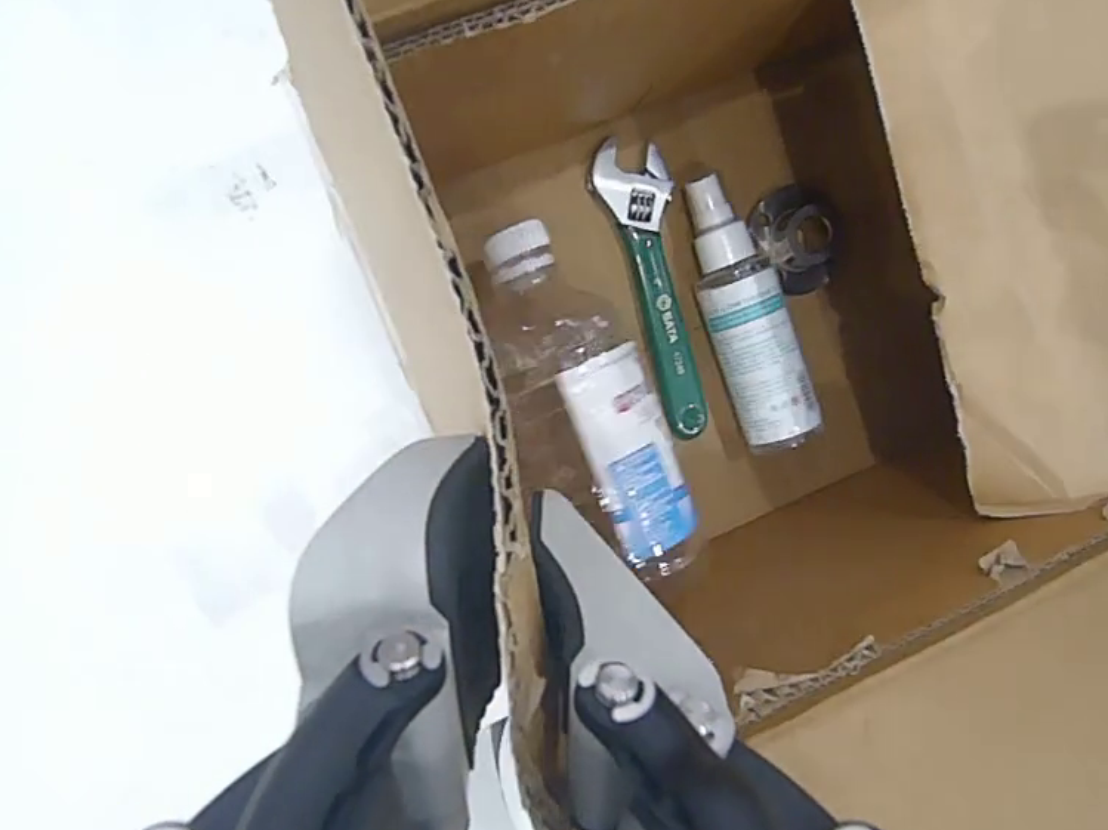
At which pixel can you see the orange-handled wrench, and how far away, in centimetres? The camera can't see the orange-handled wrench from here.
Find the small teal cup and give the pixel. I can't answer that: there isn't a small teal cup in the photo.
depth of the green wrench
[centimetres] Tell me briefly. Approximately 33cm.
